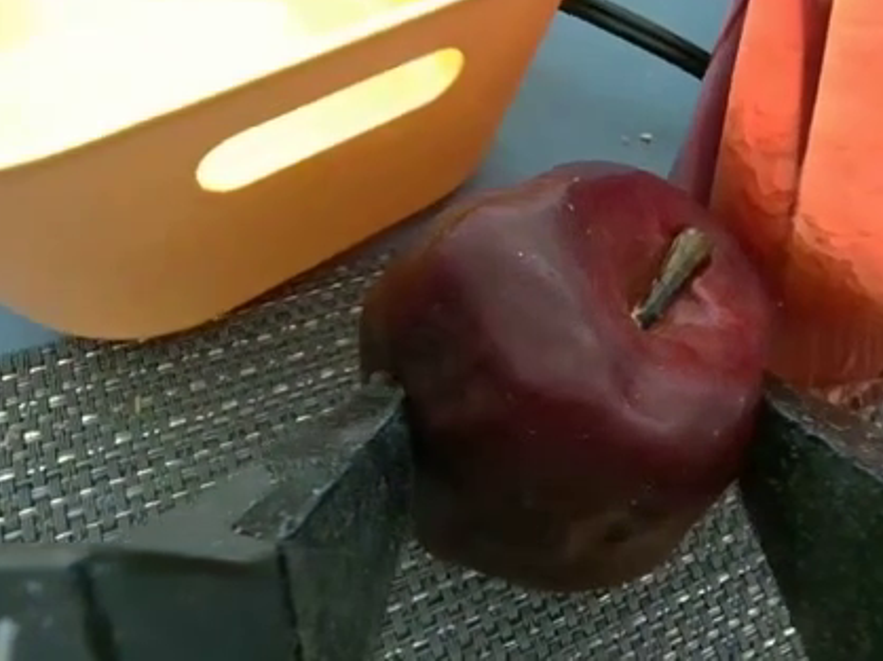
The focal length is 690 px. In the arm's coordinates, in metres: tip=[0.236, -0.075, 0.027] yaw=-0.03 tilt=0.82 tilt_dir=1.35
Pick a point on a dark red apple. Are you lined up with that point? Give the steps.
Dark red apple: at (565, 398)
Going straight down, the gripper lands at: (571, 407)
Gap right in the image ≈ -0.008 m
Gap up in the image ≈ -0.006 m
Image right, in the arm's axes = (cos(yaw), sin(yaw)) = (cos(-0.03), sin(-0.03)) = (1.000, -0.030)
Image up, in the arm's axes = (-sin(yaw), cos(yaw)) = (0.030, 1.000)
Move = gap right × image right + gap up × image up = -0.008 × (1.000, -0.030) + (-0.006) × (0.030, 1.000) = (-0.008, -0.006) m
Goal = tip + move = (0.236, -0.075) + (-0.008, -0.006) = (0.228, -0.081) m
Length of the move = √((-0.008)² + (-0.006)²) = 0.010 m
Lined up (within 0.02 m)? 0.010 < 0.02, so yes
